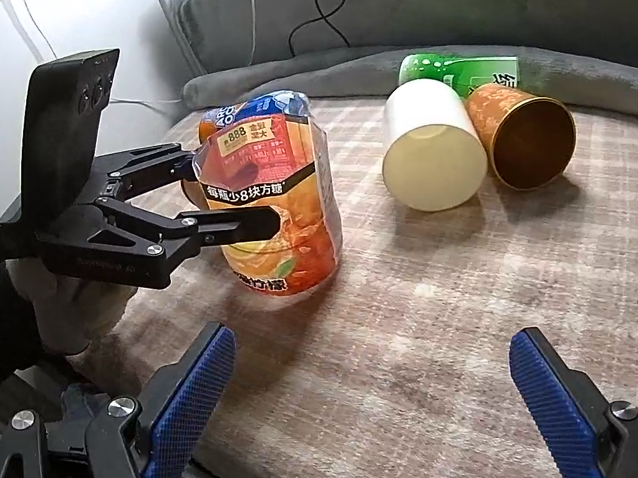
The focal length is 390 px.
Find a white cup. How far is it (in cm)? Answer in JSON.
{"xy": [434, 167], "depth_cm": 26.2}
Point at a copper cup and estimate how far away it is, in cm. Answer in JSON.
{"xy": [524, 131], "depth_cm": 28.0}
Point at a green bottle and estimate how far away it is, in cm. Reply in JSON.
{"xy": [465, 75], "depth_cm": 33.5}
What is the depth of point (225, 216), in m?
0.187
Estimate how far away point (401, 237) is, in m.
0.277
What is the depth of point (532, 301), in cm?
20.9
